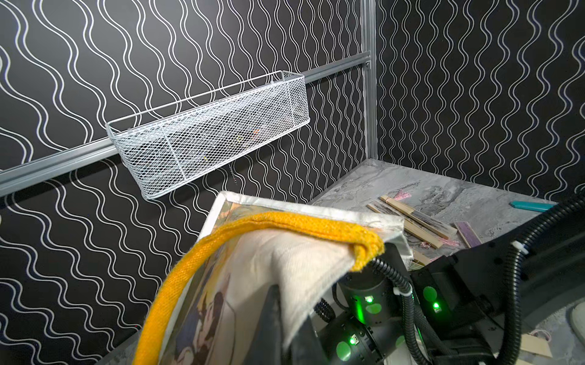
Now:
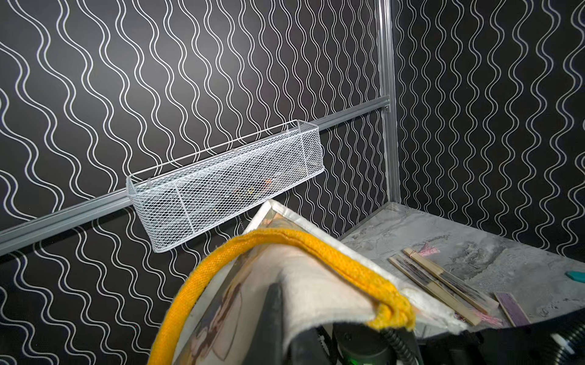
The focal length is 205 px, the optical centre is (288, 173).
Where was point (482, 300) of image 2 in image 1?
[444, 228]
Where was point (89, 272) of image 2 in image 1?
[73, 228]
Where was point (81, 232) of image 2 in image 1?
[58, 186]
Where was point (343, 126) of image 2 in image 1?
[325, 81]
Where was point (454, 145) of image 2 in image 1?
[427, 100]
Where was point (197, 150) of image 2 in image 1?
[178, 99]
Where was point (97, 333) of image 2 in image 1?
[91, 287]
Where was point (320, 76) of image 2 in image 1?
[303, 26]
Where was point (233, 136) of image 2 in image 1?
[215, 86]
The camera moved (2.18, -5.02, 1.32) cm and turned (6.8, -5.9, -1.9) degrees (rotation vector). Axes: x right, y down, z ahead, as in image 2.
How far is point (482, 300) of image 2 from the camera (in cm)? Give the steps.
In image 1: (444, 228)
Lens distortion: small, but non-square pixels can throw off triangulation
Depth by eye: about 43.7 cm
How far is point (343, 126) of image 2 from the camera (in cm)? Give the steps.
In image 1: (325, 81)
Lens distortion: small, but non-square pixels can throw off triangulation
Depth by eye: about 66.5 cm
